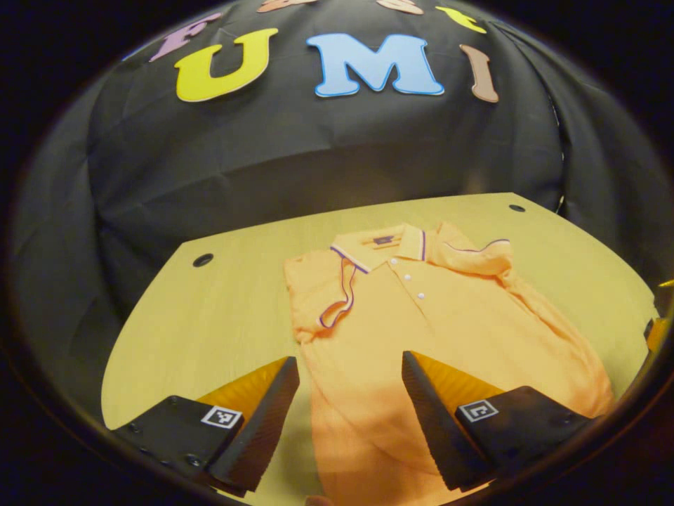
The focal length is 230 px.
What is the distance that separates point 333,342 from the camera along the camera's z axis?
22.8cm

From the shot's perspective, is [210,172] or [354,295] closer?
[354,295]

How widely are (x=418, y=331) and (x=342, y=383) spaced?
105mm

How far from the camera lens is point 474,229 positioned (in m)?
0.41

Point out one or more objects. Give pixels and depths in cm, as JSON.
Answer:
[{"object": "table", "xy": [212, 316], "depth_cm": 29.1}]

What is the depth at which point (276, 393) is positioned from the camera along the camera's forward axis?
0.292 feet

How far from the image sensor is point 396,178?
590 millimetres

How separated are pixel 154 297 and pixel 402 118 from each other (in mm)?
787

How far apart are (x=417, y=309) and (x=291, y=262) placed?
0.23m

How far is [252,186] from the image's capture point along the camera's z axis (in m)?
0.58

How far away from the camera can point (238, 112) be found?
47.3 cm

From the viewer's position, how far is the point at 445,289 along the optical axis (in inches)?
10.69

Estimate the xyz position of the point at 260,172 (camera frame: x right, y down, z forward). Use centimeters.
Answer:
(-21.0, -25.1, 55.7)

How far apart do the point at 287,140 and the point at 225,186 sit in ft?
0.76

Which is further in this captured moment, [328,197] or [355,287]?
[328,197]

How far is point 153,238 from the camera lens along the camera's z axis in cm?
61.4

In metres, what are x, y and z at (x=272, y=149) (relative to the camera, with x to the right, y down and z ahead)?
(-0.175, -0.317, 0.531)

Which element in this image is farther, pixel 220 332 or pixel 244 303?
pixel 244 303
